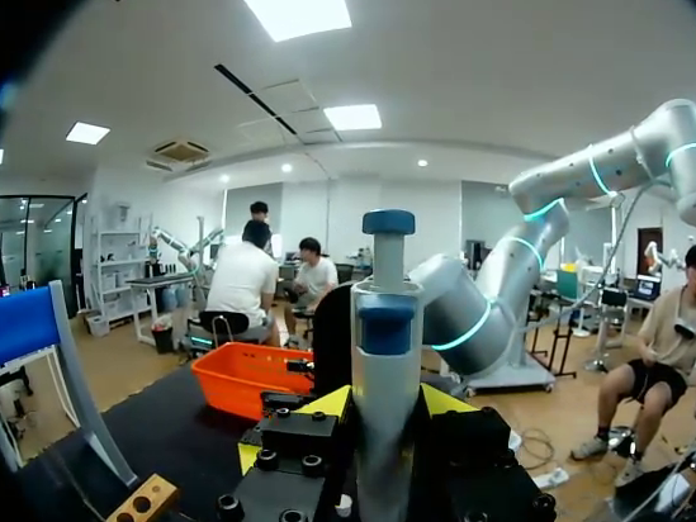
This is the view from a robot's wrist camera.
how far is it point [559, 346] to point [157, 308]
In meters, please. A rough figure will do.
6.2 m
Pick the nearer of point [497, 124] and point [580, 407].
point [580, 407]
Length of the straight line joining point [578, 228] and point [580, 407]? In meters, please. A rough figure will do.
4.9 m
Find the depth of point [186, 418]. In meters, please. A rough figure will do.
0.4 m
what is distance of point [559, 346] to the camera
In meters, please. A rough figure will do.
2.3 m
